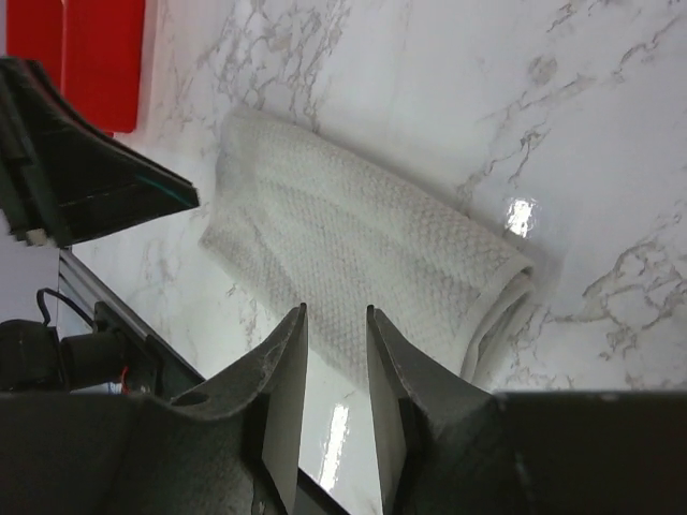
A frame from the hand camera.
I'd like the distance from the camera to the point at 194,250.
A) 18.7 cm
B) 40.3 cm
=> B
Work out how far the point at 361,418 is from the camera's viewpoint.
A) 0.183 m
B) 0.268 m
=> B
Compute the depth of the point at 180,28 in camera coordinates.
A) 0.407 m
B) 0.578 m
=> A
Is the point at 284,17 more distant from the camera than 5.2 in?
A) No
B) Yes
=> B
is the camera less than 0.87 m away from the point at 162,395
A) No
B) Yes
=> B
